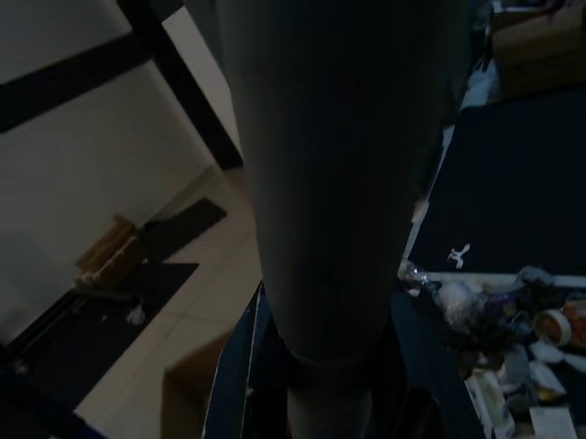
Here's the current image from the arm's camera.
depth from camera for the point at (x=548, y=390) 809 millimeters
Depth to the point at (x=361, y=206), please. 50 millimeters
Can you tell how far the point at (x=296, y=397) is from the camera? 80 millimeters
What's the distance between the point at (x=548, y=390) and the point at (x=361, y=206)? 1007 millimeters
Is the point at (x=534, y=332) less than 390 millimeters from the camera? Reply YES or NO. NO
Report the depth value at the point at (x=445, y=358). 79 millimeters
